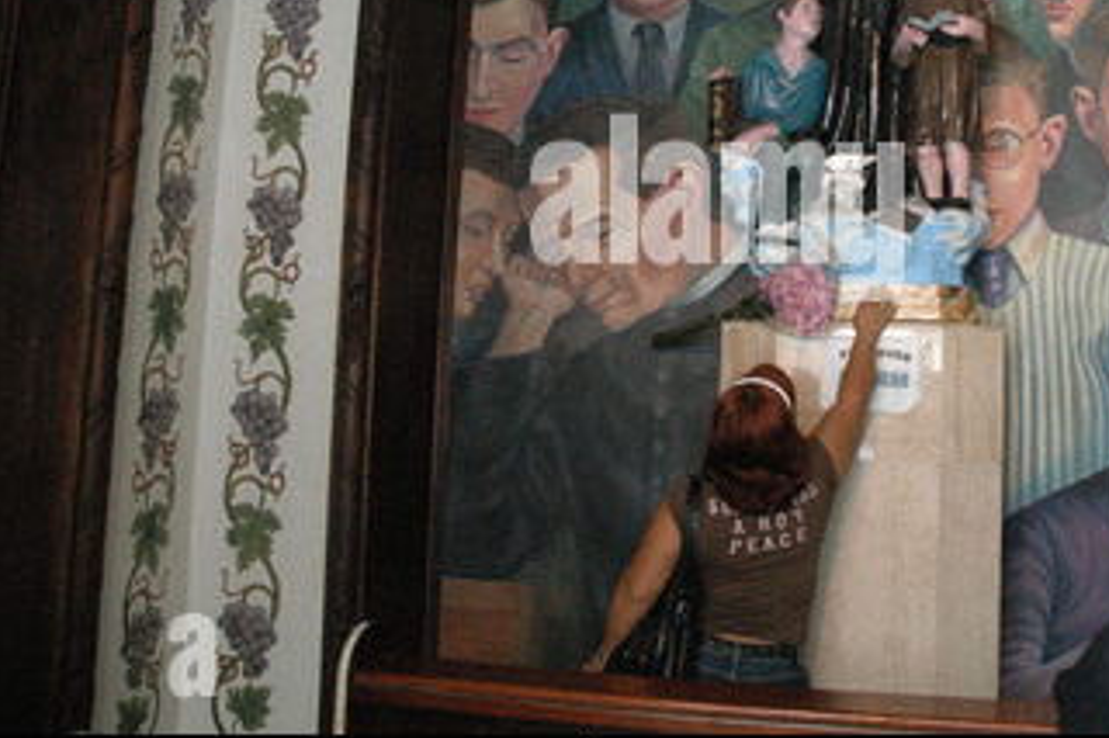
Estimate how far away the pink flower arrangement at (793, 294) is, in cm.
402.7
